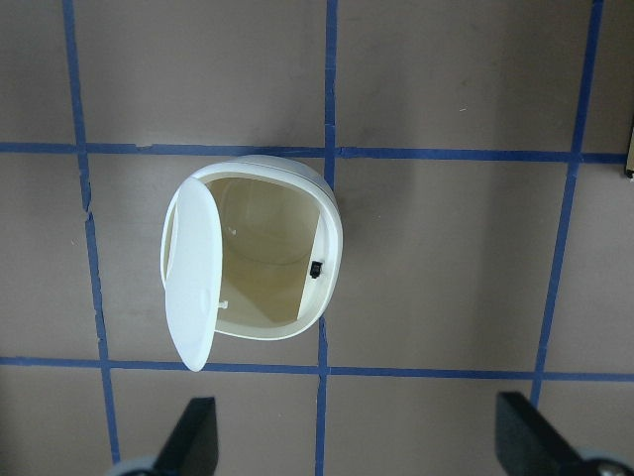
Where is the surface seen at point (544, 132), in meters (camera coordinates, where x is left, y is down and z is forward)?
(-0.212, -0.098, 0.438)

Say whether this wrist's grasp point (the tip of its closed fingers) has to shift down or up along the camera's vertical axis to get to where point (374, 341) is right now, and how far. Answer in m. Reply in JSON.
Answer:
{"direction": "down", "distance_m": 0.057}

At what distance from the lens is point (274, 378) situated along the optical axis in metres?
0.518

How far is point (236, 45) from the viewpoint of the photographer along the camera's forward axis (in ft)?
1.386

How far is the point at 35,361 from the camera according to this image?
0.518 metres

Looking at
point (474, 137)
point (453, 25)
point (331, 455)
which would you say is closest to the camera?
point (453, 25)

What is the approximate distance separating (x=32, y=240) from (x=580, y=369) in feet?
1.995

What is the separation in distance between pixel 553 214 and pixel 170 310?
1.224ft

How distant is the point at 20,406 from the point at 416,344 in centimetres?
46.8

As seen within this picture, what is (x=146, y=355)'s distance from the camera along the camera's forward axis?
0.514m

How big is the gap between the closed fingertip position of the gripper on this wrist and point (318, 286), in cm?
18.3

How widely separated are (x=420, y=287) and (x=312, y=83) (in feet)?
0.767

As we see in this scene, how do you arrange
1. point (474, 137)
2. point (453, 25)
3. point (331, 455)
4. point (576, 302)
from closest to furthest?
point (453, 25) → point (474, 137) → point (576, 302) → point (331, 455)

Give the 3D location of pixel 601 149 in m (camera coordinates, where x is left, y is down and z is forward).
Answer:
(-0.270, -0.083, 0.441)

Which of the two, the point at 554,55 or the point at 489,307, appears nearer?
the point at 554,55

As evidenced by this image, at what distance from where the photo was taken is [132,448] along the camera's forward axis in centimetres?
54.9

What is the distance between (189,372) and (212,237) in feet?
1.051

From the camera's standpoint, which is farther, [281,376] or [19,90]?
[281,376]

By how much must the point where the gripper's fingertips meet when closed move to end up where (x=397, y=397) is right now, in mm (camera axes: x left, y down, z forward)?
(-74, 125, 362)

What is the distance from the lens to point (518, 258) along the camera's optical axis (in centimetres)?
47.4

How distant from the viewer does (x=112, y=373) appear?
52.1 centimetres

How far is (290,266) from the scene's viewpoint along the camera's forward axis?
0.467 meters

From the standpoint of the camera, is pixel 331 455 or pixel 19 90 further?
pixel 331 455

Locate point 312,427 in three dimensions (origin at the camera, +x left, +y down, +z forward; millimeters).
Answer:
(12, 225, 535)

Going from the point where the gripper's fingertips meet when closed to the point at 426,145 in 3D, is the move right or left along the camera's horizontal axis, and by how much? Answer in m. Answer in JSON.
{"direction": "right", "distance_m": 0.090}

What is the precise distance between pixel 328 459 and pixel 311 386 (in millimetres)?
102

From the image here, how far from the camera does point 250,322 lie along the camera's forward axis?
1.169 feet
